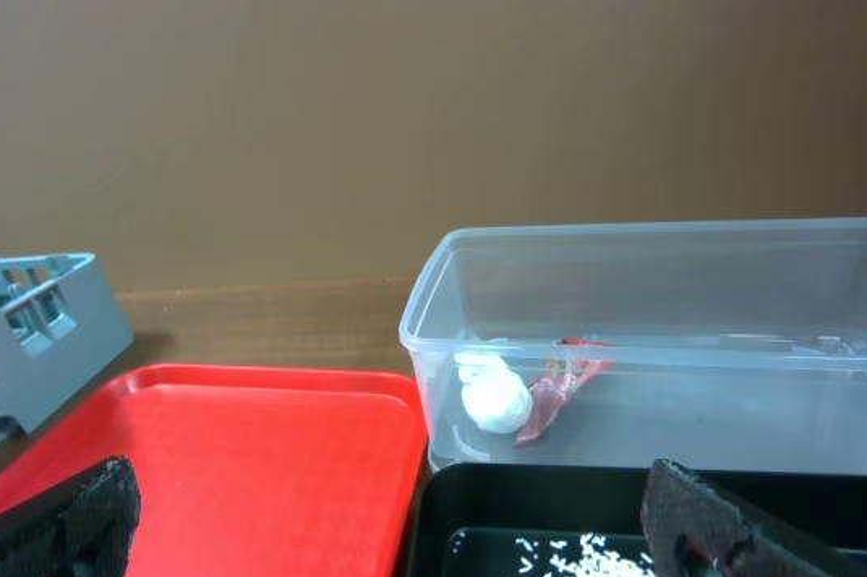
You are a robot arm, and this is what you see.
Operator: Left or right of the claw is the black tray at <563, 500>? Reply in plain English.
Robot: For alignment with the black tray at <563, 500>, the direction of travel is right.
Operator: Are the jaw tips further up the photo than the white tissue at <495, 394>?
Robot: No.
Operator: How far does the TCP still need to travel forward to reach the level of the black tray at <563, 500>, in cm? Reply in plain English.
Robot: The remaining forward travel before the fingers are even with the black tray at <563, 500> is 14.2 cm.
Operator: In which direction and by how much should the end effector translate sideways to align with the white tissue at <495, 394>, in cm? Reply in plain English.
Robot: The horizontal offset in the image from the tool tip to the white tissue at <495, 394> is 5.8 cm right.
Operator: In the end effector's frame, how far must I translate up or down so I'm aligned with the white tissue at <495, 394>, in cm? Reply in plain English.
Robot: The TCP, moving up or down in gripper coordinates to center on the white tissue at <495, 394>, needs to go 10.7 cm down.
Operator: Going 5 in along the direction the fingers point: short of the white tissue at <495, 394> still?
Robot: Yes
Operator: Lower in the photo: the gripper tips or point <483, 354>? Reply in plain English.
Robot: In the photo, the gripper tips appear lower than point <483, 354>.
